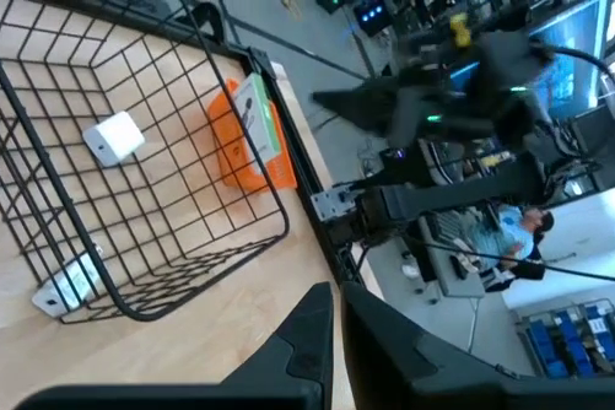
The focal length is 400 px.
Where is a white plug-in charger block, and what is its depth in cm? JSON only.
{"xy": [114, 139], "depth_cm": 38.6}
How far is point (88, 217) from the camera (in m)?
0.366
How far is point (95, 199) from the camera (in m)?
0.377
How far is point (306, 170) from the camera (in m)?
0.758
